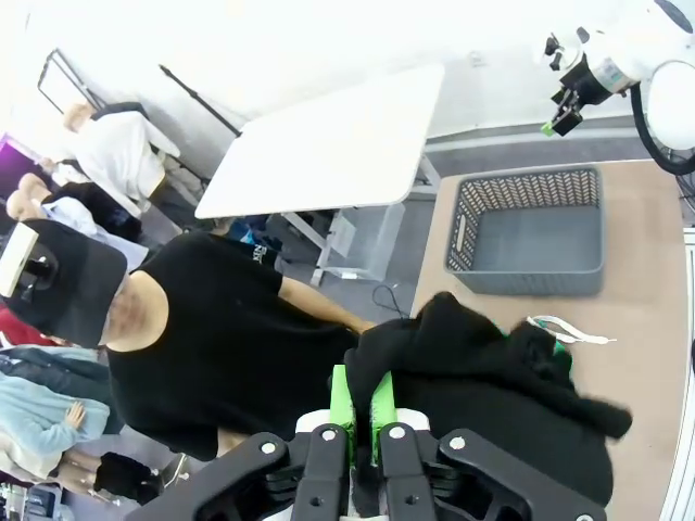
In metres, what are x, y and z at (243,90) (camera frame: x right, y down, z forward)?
(-0.684, -1.147, 2.399)

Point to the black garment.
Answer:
[478,347]

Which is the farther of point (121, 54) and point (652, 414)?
point (121, 54)

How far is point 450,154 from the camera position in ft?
7.39

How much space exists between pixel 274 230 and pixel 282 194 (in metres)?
0.95

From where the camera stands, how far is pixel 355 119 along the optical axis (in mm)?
1372

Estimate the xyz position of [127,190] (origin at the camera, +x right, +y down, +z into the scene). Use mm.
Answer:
(-1765, -586, 2814)

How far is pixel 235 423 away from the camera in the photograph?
72.7cm

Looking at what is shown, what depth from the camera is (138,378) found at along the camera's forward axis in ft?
2.06

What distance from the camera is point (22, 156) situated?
322.6 centimetres

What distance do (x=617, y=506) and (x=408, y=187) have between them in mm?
914

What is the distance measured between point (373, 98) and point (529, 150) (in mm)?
1048

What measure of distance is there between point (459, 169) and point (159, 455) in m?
2.96

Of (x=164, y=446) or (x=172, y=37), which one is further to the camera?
(x=164, y=446)

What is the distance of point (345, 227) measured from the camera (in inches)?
93.59

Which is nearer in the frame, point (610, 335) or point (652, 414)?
point (652, 414)

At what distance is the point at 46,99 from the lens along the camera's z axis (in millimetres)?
2671

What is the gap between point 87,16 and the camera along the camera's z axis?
1877mm
